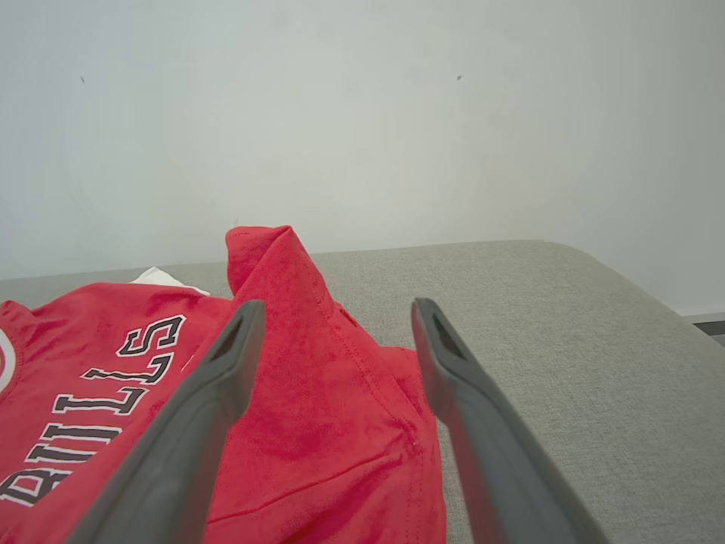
Q: Depth order question: does pixel column 677, row 381 come after pixel column 551, row 170 going away from the camera? Answer yes or no.
A: No
Q: Give me the range from the camera to pixel column 501, row 429.
A: Approx. 6.8 cm
Q: How far into the scene is pixel column 396, row 489, counting from the camera?
A: Approx. 18.0 cm
Q: pixel column 671, row 316 further from lens than pixel column 190, row 320
Answer yes or no.
A: Yes
Q: Give me the range from the camera to pixel column 109, row 305.
A: Approx. 31.6 cm
